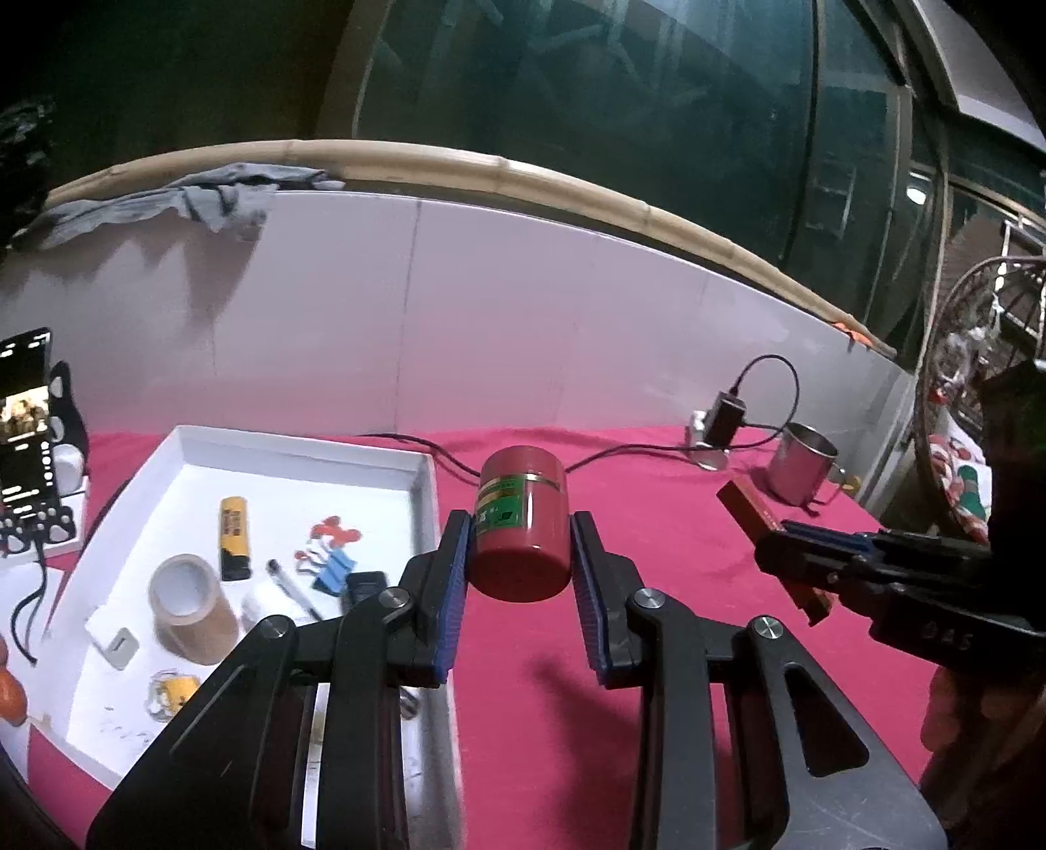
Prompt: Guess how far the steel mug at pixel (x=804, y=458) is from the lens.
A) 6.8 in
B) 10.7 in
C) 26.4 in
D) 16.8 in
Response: D

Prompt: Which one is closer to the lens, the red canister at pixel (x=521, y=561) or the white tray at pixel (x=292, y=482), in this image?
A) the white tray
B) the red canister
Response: B

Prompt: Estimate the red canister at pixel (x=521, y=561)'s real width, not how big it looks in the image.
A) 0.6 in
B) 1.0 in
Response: B

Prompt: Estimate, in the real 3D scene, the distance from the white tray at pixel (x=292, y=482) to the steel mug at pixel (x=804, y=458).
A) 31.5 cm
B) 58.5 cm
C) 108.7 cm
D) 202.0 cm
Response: B

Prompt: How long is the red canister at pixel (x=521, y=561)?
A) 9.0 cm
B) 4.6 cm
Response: B

